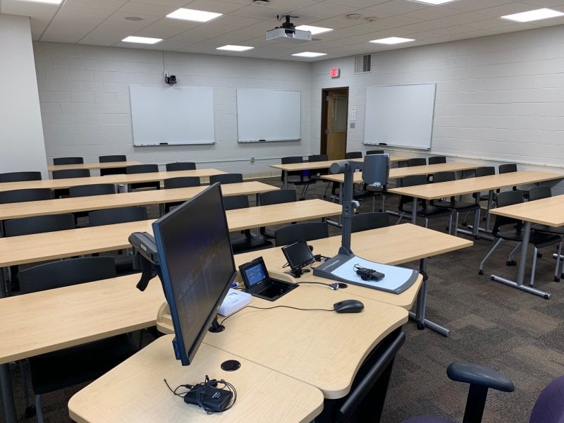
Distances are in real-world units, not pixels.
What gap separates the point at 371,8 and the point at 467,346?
3989 millimetres

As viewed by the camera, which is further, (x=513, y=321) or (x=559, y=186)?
(x=559, y=186)

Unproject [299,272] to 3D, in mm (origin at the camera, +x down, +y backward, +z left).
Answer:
(309, -2080, -91)

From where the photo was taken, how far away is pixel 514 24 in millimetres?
5734

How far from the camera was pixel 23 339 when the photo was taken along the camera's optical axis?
1570mm

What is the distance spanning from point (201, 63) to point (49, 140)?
344 cm

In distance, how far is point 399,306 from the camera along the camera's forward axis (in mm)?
1747

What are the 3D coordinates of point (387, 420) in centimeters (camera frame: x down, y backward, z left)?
(110, -216, -55)

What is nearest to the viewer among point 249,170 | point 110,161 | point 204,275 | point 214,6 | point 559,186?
point 204,275

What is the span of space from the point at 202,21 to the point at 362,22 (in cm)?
222

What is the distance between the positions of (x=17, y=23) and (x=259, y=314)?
230 inches

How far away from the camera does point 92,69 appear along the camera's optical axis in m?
7.79

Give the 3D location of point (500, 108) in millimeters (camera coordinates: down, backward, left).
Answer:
(-1660, -6648, -3532)

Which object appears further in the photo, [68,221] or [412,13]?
[412,13]

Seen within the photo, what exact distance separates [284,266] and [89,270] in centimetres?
106

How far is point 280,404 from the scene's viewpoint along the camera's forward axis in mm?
1139

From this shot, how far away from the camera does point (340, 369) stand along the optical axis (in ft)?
4.25

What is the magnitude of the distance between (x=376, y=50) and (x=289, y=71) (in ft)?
8.13

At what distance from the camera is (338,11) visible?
5141 mm

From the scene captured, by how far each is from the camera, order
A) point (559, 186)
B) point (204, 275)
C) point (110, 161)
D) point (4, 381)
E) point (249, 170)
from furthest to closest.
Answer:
point (249, 170), point (110, 161), point (559, 186), point (4, 381), point (204, 275)

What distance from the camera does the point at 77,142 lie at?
312 inches

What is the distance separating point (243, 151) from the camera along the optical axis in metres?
9.77

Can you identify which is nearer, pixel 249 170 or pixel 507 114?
pixel 507 114
